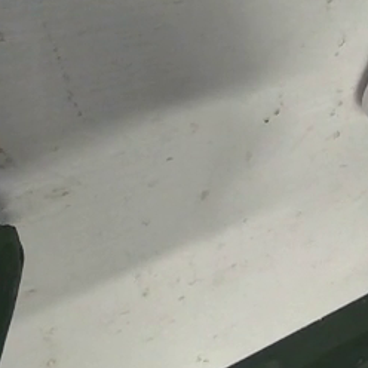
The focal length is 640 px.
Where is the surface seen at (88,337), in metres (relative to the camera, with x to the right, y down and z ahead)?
(-0.030, 0.049, 0.207)

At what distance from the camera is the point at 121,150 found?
16.5cm

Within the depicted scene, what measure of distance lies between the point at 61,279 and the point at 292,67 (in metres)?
0.088

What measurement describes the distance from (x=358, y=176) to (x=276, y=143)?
0.052 m

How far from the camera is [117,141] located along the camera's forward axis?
0.534ft

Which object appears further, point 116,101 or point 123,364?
point 123,364

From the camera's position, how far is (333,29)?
6.99 inches

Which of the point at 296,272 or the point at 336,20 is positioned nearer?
the point at 336,20

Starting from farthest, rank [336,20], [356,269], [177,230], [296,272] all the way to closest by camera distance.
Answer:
[356,269] > [296,272] > [177,230] > [336,20]

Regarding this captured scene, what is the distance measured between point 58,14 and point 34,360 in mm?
113

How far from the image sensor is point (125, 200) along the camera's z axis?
0.177 meters

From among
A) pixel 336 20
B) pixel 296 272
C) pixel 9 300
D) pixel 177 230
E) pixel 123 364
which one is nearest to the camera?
pixel 9 300

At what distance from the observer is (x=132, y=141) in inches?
6.52

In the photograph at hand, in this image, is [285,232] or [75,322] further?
[285,232]

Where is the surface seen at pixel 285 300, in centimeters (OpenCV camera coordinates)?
(4.2, 4.8, 26.2)

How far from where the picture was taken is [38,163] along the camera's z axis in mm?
154

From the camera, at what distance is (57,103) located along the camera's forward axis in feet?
0.480

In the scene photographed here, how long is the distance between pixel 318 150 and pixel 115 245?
0.242 feet

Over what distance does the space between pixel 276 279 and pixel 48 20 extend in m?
0.150

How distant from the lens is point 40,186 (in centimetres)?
15.9

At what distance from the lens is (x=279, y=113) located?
18.8 centimetres

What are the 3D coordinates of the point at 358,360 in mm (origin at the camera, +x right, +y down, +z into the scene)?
(95, 95, 346)
